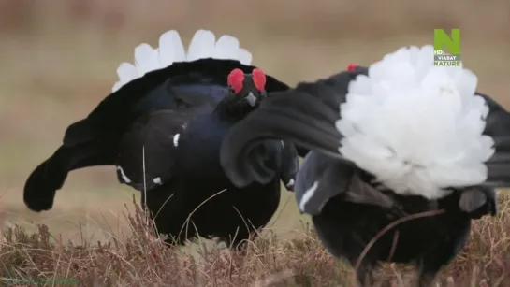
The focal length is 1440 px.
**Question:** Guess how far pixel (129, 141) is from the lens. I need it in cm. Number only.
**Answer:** 169

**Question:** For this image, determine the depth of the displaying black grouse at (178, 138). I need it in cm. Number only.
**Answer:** 163

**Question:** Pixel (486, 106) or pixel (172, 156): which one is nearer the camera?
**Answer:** pixel (486, 106)

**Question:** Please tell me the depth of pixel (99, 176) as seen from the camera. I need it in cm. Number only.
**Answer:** 201

